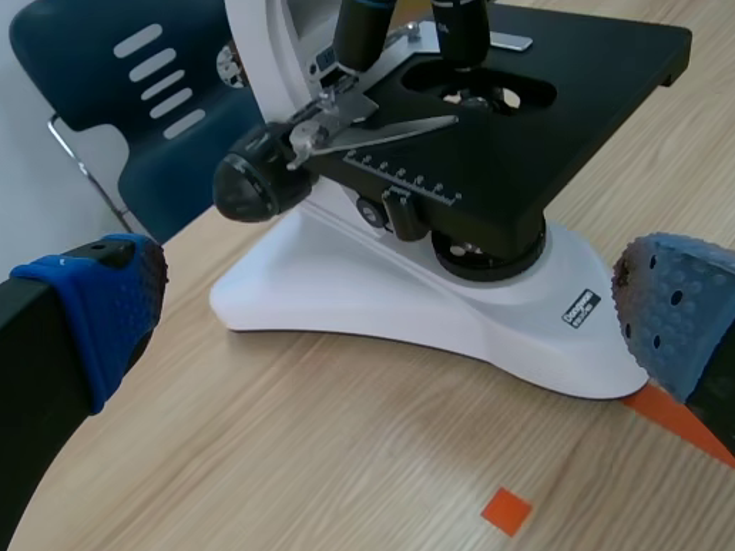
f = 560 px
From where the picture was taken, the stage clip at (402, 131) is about 24.4 cm away.
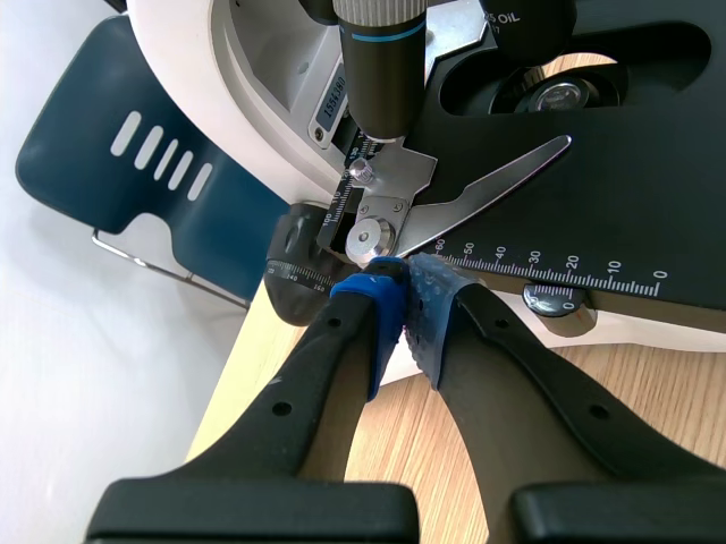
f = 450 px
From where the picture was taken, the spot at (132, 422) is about 97.4 cm away.
